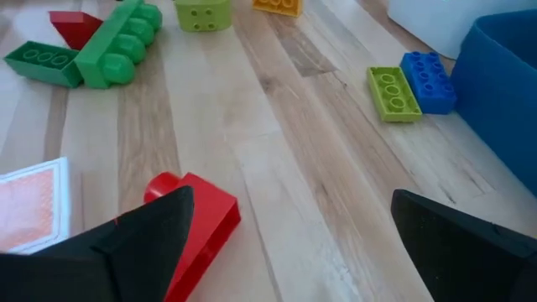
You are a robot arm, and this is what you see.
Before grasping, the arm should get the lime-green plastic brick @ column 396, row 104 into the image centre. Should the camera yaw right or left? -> right
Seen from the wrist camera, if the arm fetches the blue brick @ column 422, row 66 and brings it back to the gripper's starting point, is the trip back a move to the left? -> yes
